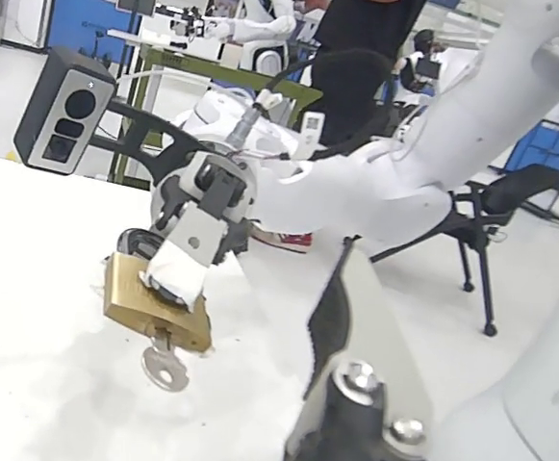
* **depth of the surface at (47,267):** 0.455 meters
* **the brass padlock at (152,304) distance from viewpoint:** 0.171 meters
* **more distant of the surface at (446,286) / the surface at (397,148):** the surface at (446,286)
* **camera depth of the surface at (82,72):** 0.223 meters
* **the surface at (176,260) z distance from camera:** 0.184 meters
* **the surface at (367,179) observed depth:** 0.581 meters
